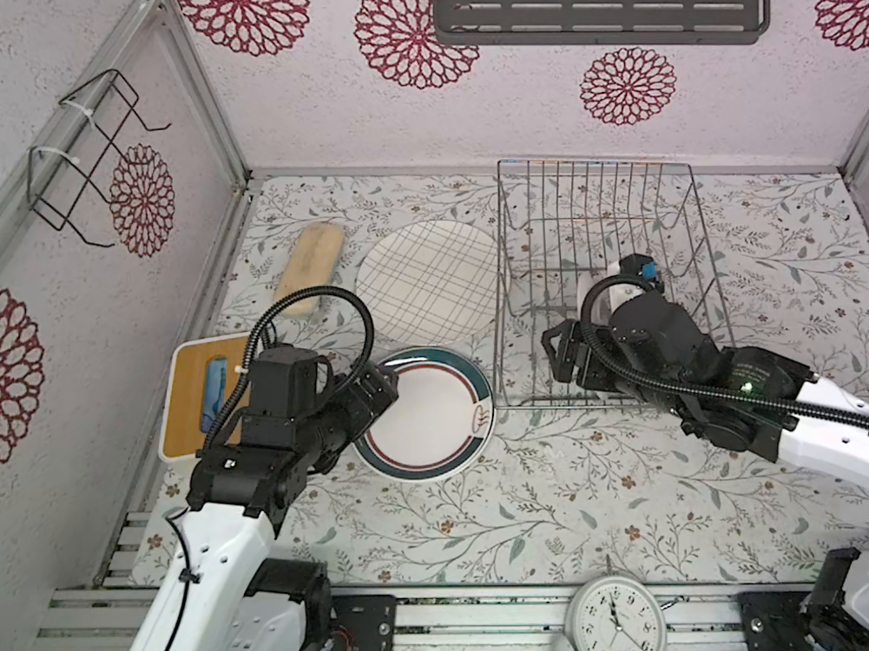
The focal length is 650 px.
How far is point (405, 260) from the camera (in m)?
1.100
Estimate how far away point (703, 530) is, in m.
0.837
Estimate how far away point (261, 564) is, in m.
0.660
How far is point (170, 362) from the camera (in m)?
0.914
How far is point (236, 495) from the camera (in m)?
0.537
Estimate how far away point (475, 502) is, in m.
0.855
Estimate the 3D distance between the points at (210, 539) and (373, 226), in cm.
69.7
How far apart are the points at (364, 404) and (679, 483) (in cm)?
44.3
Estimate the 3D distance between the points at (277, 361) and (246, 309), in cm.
47.6
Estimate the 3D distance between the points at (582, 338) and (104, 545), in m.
0.714
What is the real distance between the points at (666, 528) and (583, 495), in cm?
11.2
